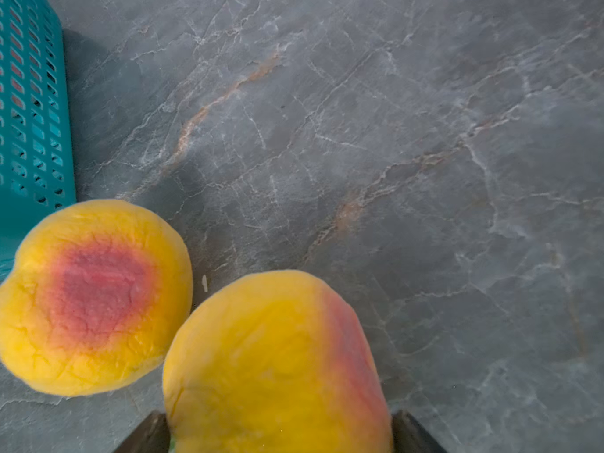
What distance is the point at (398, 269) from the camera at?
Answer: 0.140 m
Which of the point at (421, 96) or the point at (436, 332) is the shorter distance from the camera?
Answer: the point at (436, 332)
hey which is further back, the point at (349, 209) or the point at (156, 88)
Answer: the point at (156, 88)
